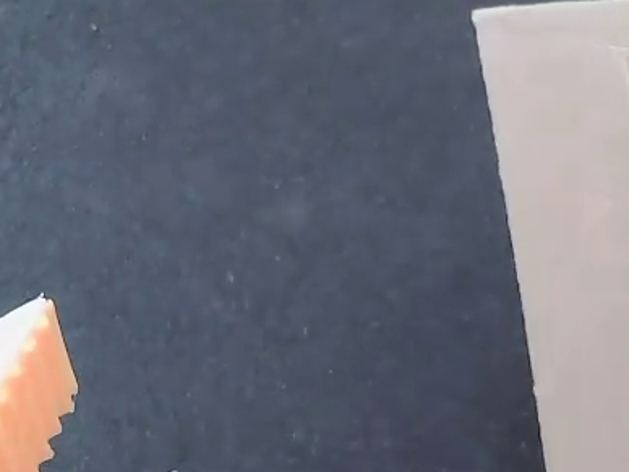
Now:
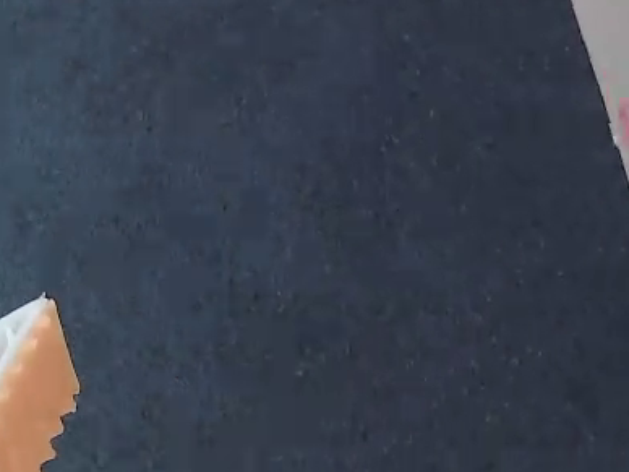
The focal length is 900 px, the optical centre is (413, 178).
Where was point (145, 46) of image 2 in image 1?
out of view
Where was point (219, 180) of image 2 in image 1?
out of view
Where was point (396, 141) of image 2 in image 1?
out of view
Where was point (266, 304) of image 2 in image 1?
out of view
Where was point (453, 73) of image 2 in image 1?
out of view
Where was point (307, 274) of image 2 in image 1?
out of view
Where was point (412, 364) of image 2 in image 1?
out of view
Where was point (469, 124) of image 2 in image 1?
out of view
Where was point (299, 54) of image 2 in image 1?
out of view
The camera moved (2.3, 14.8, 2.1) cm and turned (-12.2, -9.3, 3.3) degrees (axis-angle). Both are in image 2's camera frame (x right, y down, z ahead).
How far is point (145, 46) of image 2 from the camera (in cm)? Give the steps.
Match in image 1: out of view, so can't triangulate
Estimated depth ≈ 24.0 cm
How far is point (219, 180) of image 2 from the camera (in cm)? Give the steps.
Match in image 1: out of view, so can't triangulate
Estimated depth ≈ 23.5 cm
